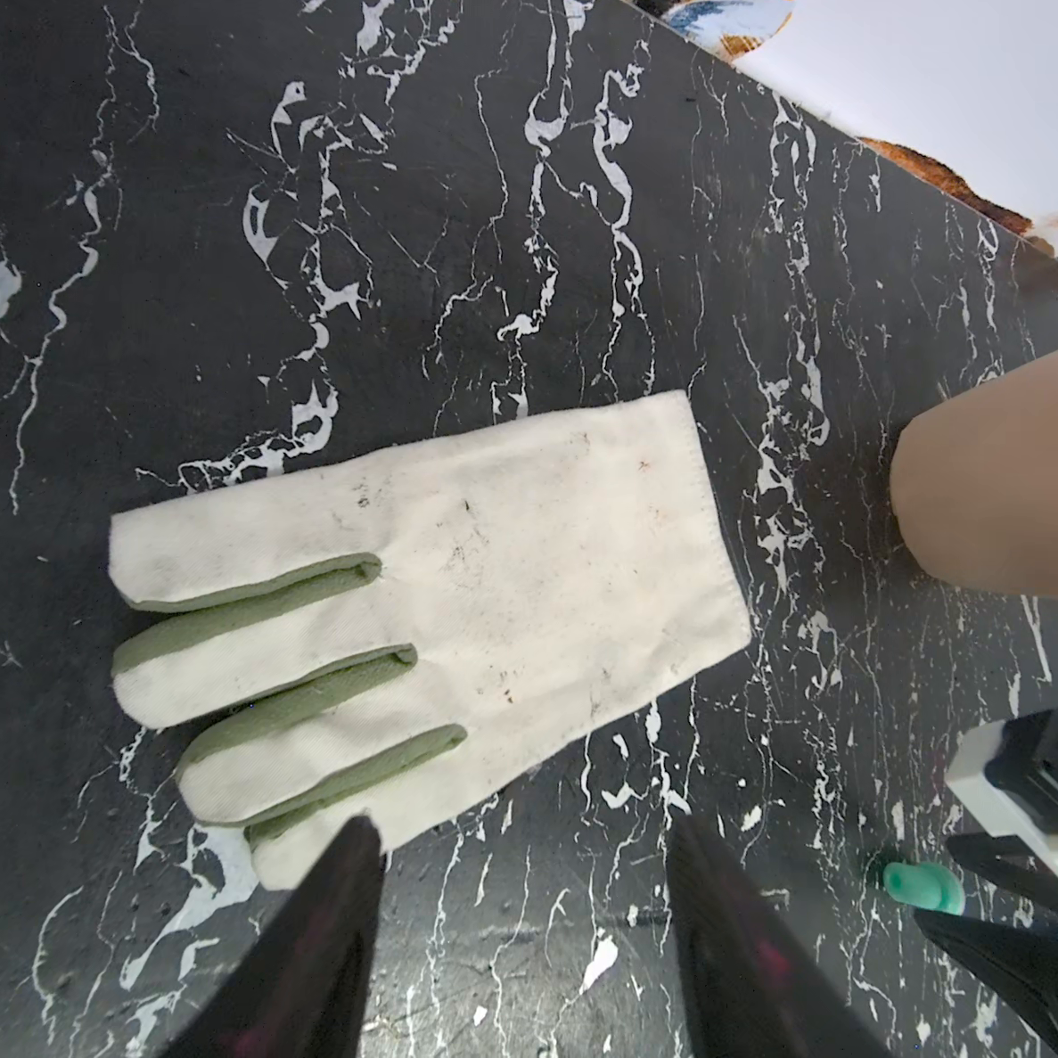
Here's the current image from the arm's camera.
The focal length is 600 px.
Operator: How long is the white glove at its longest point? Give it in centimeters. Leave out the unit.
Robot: 25.6
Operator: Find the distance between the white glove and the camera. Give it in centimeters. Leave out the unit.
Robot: 23.9
